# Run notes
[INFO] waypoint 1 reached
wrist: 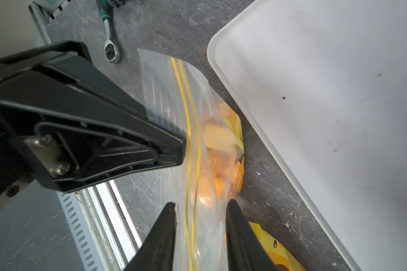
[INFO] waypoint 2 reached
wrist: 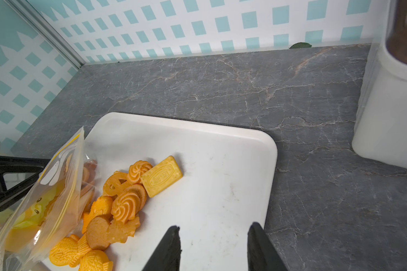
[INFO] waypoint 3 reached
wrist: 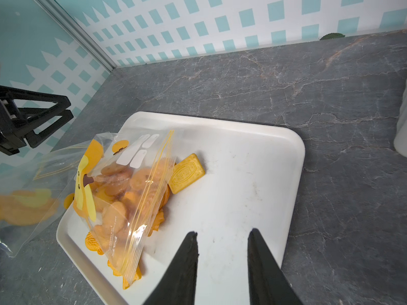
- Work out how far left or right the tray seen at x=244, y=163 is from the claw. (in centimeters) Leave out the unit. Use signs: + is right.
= 3.2
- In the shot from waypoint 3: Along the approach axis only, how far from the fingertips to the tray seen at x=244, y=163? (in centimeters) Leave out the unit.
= 14.6
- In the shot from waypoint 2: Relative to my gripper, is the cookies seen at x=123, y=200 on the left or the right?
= left
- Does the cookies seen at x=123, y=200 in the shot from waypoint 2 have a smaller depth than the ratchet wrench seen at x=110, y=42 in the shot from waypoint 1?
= Yes
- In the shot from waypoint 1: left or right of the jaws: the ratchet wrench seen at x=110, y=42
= left
